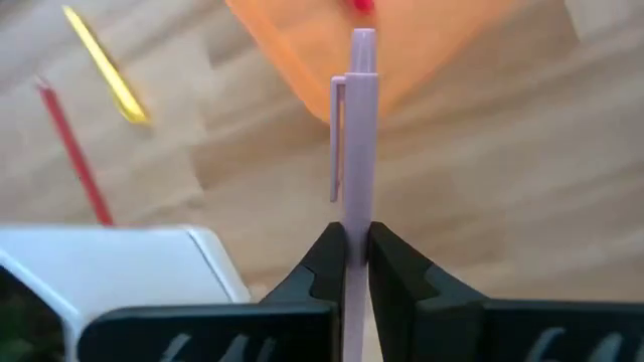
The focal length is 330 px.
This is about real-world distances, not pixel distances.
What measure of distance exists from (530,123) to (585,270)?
0.097 metres

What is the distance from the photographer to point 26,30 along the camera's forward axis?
0.332 metres

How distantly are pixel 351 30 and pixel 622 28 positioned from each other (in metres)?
0.164

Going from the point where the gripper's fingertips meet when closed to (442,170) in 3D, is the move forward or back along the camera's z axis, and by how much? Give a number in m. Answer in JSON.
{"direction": "forward", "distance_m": 0.112}

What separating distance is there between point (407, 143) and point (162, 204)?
0.215 m

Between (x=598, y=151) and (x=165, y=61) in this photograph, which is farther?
(x=165, y=61)

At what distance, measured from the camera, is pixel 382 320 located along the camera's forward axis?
0.079 m

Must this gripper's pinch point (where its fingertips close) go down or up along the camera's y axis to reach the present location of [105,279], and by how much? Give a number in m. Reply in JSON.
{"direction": "down", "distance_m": 0.031}

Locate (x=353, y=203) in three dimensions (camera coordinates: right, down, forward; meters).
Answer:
(0.008, 0.007, 0.100)

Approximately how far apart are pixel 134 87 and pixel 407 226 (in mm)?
268

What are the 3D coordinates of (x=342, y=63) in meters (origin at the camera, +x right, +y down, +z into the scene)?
(0.011, -0.086, 0.239)

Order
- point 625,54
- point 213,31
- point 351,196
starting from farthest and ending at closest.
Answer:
point 213,31 → point 625,54 → point 351,196

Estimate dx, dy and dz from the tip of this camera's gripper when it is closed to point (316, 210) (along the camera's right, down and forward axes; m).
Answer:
(-0.019, 0.004, 0.138)

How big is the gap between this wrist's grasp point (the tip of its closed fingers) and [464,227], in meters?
0.136

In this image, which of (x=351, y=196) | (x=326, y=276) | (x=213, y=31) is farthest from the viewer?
(x=213, y=31)

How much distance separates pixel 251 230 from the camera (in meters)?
0.262

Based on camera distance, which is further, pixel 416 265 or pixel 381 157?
pixel 381 157

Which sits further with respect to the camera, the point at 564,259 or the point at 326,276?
the point at 564,259

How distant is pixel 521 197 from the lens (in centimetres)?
20.8

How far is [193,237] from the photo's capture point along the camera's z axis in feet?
0.841

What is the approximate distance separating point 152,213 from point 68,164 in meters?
0.112

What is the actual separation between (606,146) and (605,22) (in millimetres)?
74

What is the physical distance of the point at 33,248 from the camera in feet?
0.505

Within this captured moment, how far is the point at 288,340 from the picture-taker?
3.5cm

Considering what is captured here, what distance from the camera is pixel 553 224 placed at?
0.203m

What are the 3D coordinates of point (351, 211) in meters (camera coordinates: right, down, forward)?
(0.007, 0.009, 0.100)

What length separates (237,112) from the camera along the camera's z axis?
265 mm
